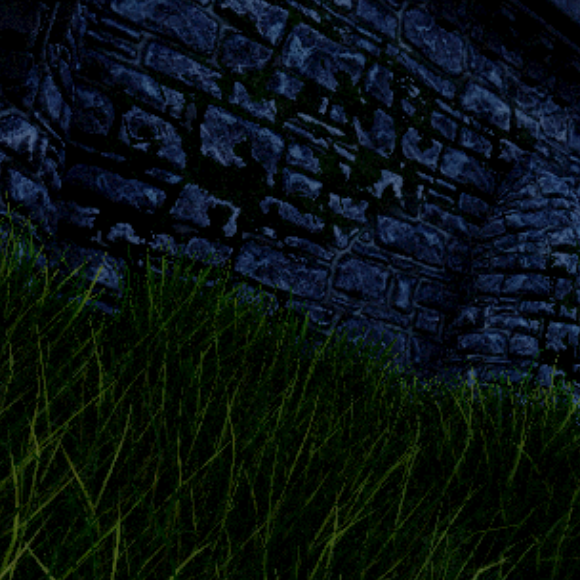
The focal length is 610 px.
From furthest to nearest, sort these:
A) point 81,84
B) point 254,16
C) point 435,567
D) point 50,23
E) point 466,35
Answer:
1. point 466,35
2. point 254,16
3. point 81,84
4. point 50,23
5. point 435,567

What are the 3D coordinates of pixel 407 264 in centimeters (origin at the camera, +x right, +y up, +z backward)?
(179, 39, -903)

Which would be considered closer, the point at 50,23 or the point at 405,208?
the point at 50,23

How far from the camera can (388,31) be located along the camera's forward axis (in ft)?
29.7

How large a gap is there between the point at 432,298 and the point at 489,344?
44.5 inches

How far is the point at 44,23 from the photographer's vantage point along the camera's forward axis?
5.07 m

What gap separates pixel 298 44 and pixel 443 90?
258 cm

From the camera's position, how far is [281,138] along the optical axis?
8.22 m

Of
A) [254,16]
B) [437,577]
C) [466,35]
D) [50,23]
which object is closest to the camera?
[437,577]

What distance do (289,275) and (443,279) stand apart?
2.66 meters

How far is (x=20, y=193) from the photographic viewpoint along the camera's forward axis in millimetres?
5913

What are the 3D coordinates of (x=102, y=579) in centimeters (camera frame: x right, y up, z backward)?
(-49, -78, -179)

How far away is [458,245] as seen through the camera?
373 inches

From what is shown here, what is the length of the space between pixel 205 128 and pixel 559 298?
5.56 m

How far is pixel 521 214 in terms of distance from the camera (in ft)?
30.6

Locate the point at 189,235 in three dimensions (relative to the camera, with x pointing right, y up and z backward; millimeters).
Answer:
(-1147, 663, -7650)

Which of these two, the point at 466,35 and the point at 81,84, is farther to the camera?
the point at 466,35

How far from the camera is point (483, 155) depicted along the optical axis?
9.81 meters

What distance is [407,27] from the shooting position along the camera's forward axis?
30.2ft

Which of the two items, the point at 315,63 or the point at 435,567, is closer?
the point at 435,567

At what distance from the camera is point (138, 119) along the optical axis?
745 centimetres

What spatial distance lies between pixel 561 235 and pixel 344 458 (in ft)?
25.0

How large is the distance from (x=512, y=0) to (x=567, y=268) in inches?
183
